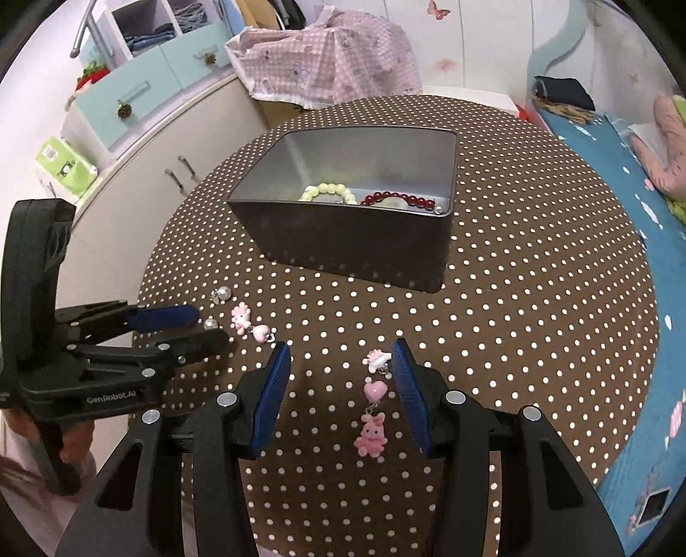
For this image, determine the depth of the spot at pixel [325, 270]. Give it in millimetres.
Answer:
It's roughly 195 millimetres from the lens.
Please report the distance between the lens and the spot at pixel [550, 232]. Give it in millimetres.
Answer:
Close to 167 millimetres.
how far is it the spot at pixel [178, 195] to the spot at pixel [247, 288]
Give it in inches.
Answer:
Estimated: 30.4 inches.
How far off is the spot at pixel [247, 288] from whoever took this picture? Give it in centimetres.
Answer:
I'd estimate 20.9 centimetres.
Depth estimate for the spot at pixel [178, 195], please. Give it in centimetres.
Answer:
I'd estimate 74.4 centimetres.
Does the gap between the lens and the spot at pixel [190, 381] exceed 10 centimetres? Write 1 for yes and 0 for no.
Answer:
1
